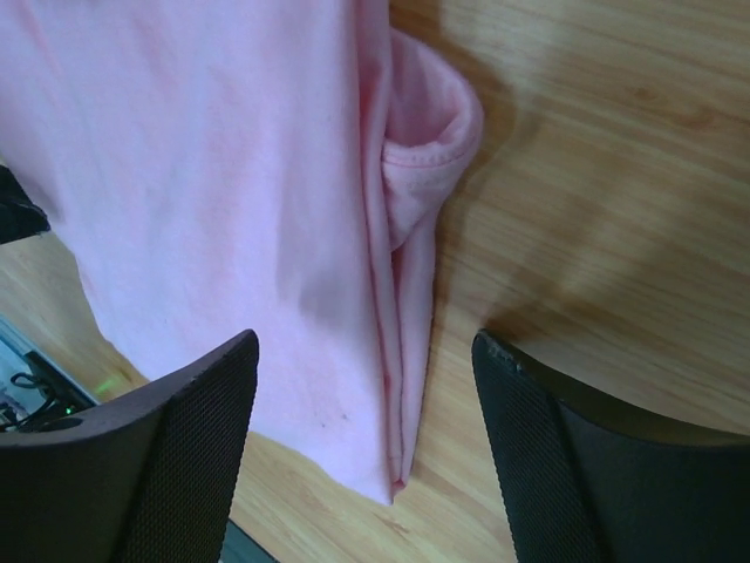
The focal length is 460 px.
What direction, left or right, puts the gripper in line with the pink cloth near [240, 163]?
For the pink cloth near [240, 163], it's left.
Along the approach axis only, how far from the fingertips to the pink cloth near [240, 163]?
Roughly 3.8 cm ahead of the tips.
